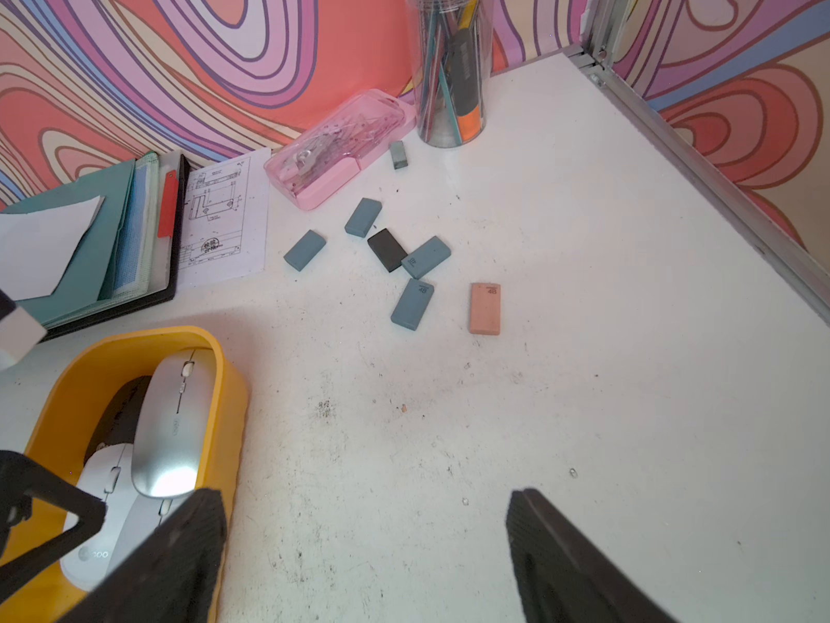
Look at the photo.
The grey mouse located at (173,420), relative to the gripper: left side or right side?
left
Relative to my fingertips, how far to the side is the pink case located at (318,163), in mm? Number only. Count right as positive.
-75
How far forward, along the gripper's axis, is the white mouse located at (107,481) from the tips of the jaws, in mm? Number only.
125
Up or down in my own frame, to aim at the pink case?
up
The white mouse located at (107,481) sits on which side of the fingers, left or right?
left
